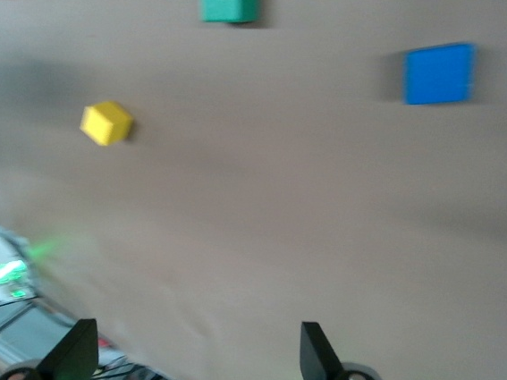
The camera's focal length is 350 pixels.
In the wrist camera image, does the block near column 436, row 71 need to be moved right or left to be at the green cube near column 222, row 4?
Left.
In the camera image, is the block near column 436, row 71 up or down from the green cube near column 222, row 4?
Down.
